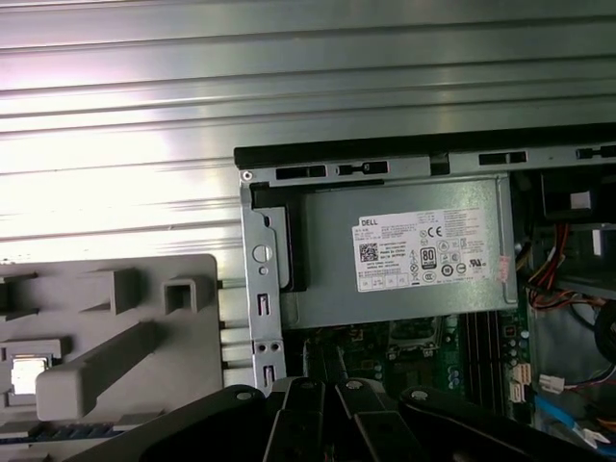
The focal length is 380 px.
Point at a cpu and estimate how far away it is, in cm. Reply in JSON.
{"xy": [26, 374], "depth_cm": 34.8}
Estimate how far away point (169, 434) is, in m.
0.085
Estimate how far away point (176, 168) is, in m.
0.369
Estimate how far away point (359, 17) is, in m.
0.371
